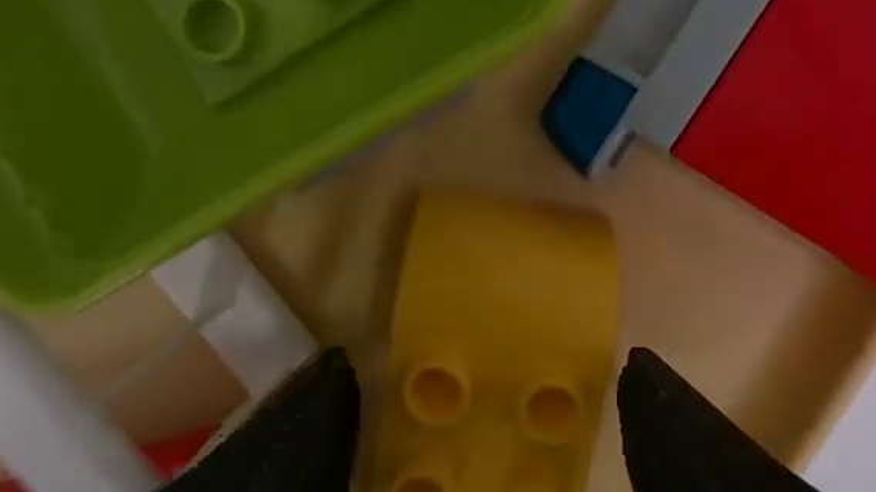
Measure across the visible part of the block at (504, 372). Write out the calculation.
Actual size: about 2.9 cm
Endpoints: (389, 355), (606, 387)
Apparent size = sqrt((606 - 389)^2 + (387 - 355)^2) = 219 px
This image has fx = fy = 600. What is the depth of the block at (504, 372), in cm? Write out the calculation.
Depth = focal length * actual size / apparent size = 600 * 2.9 / 219 = 7.9 cm
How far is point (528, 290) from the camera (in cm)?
8.3
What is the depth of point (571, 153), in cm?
8.9
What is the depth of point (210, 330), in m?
0.102
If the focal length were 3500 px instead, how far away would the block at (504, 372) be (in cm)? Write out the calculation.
Depth = focal length * actual size / apparent size = 3500 * 2.9 / 219 = 46.3 cm
